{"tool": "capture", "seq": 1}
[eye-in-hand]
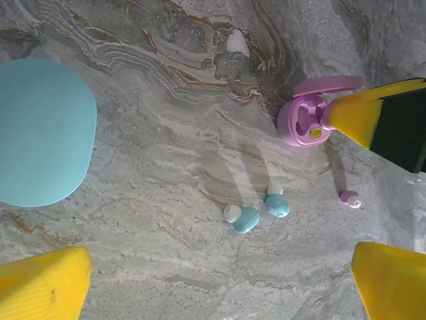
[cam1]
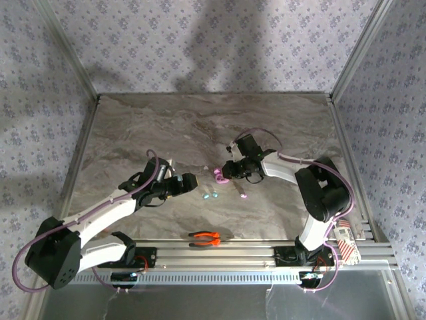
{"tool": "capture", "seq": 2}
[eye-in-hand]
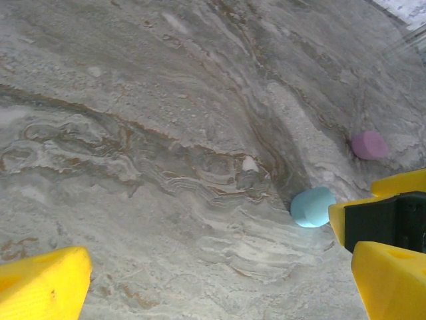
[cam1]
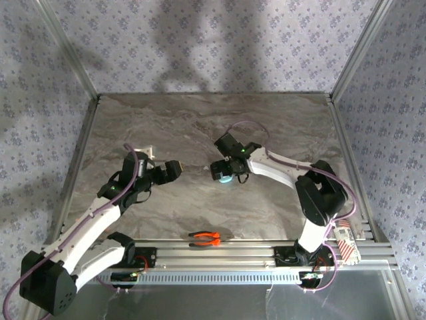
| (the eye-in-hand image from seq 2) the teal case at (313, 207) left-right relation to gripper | Right |
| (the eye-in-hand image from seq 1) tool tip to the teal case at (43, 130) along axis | 3 centimeters |
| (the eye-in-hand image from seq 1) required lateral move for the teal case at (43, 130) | Left |
